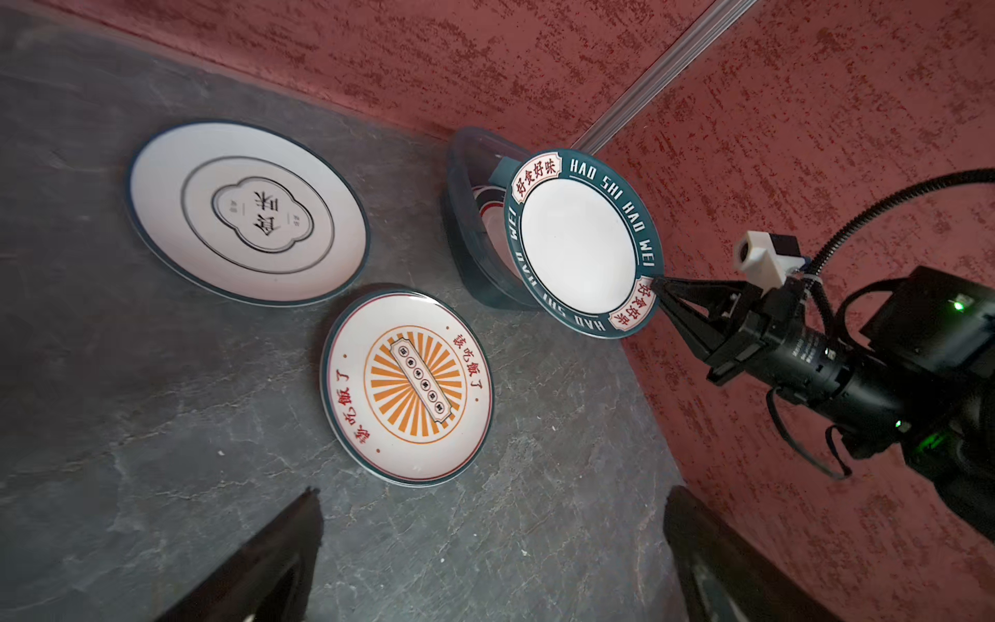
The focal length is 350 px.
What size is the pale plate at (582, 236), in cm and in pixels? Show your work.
Physical size: about 17.7 cm
Edges: (529, 159), (639, 329)
Size in pixels = sqrt((639 - 529)^2 + (329 - 159)^2) = 202 px
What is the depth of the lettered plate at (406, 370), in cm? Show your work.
Physical size: about 18.0 cm
Edges: (407, 290), (407, 485)
Size in pixels = 485 - 290 = 195 px
Distance = focal length * physical size / size in pixels = 350 * 18.0 / 195 = 32.3 cm
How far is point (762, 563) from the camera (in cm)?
6.7
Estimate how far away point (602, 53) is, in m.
0.57
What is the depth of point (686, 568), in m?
0.09
